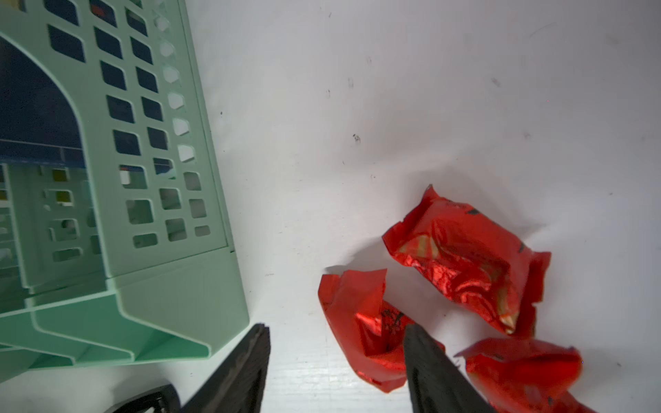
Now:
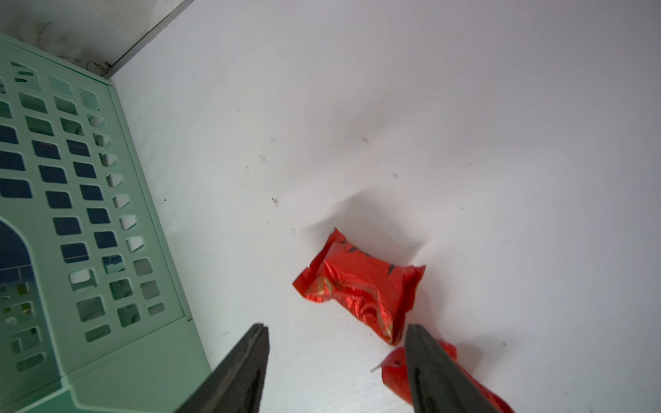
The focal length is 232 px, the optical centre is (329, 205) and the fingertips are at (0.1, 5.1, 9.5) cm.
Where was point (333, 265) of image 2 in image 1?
[444, 226]
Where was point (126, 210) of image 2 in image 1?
[180, 113]
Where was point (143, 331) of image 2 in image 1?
[188, 251]
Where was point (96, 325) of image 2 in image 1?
[144, 231]
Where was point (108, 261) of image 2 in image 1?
[159, 164]
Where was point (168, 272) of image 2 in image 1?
[215, 194]
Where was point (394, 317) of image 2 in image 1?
[520, 305]
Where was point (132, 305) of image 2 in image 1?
[180, 220]
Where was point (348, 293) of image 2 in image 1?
[449, 263]
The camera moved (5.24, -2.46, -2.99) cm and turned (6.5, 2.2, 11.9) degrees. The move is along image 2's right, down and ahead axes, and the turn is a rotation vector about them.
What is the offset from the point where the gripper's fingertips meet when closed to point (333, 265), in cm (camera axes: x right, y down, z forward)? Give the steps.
In image 1: (444, 226)
Lens distortion: small
With the camera's turn undone = (444, 226) rotated by (-6.5, -2.2, -11.9) degrees = (439, 229)
Parallax in x = 439 - 333 = 106 px
Pixels from centre = 439 - 329 = 110 px
Depth = (focal length * move right - pixels from centre * move ahead) / parallax = (232 * 5.24 - 110 * (-2.99)) / 106 = (1215.68 - (-328.9)) / 106 = 1544.58 / 106 = 14.6 cm
Right of the camera ≈ 0.3 cm
Down from the camera ≈ 3.5 cm
Offset = (right, down, depth) - fingertips = (0.3, 3.5, 14.6) - (0.1, 5.1, 9.5) = (0.2, -1.6, 5.1) cm
Between the fingers? no
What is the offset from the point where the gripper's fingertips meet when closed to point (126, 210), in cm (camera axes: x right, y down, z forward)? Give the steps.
In image 1: (180, 113)
Lens distortion: small, but non-square pixels can throw off triangulation
Estimated depth ≈ 20.8 cm
Right of the camera = (x - centre x) * depth / focal length = (126 - 329) * 20.8 / 232 = -18.2 cm
Down from the camera = (y - centre y) * depth / focal length = (210 - 205) * 20.8 / 232 = 0.4 cm
Offset = (right, down, depth) - fingertips = (-18.2, 0.4, 20.8) - (0.1, 5.1, 9.5) = (-18.3, -4.7, 11.3) cm
Between the fingers? no
